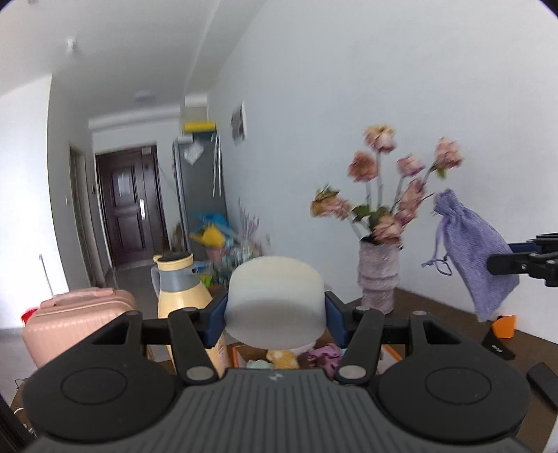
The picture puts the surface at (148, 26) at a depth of 1.48 meters.
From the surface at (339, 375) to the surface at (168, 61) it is 3.15 meters.
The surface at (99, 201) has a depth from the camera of 3.79 meters.
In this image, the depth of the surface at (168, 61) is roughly 2.23 meters.
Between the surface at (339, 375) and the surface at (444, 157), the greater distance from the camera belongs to the surface at (444, 157).
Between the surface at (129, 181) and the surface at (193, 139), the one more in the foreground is the surface at (193, 139).
